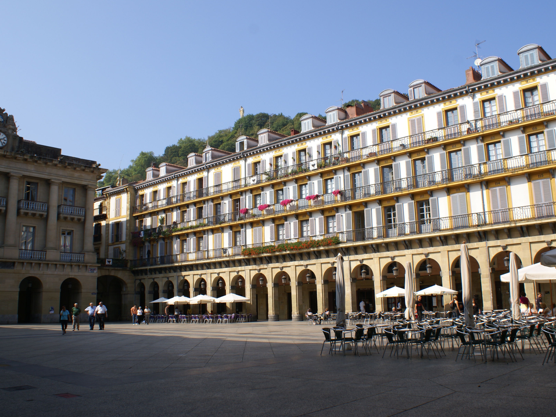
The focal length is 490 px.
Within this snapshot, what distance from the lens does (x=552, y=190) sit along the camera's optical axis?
2557 cm

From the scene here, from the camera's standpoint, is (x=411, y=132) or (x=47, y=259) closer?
(x=411, y=132)

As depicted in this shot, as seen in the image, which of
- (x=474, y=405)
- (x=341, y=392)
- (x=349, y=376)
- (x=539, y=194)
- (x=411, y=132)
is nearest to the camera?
(x=474, y=405)

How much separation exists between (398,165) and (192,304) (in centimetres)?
2158

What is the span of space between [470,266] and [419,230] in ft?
12.2

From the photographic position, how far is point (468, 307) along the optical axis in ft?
40.5

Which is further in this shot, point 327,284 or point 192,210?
point 192,210

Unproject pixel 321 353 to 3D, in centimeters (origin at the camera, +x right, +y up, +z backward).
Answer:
(118, -391, -1302)

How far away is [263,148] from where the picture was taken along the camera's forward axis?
130ft

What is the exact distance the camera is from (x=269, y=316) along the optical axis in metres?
37.9

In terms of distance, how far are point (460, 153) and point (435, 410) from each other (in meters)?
25.8

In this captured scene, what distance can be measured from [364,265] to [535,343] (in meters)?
19.6

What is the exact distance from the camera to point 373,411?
241 inches

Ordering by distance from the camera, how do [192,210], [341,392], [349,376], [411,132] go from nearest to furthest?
[341,392] → [349,376] → [411,132] → [192,210]

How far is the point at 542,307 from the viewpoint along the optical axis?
56.5 ft

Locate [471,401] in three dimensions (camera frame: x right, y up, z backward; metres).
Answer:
(2.60, -2.59, -6.43)

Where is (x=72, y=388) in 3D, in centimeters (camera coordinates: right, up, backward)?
(-352, -310, -839)

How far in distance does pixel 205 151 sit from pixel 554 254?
3809cm

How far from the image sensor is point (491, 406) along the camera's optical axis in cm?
611

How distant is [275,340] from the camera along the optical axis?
58.5 ft

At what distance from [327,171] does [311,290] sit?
9.79 metres

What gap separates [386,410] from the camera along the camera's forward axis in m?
6.13

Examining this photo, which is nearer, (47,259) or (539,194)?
(539,194)
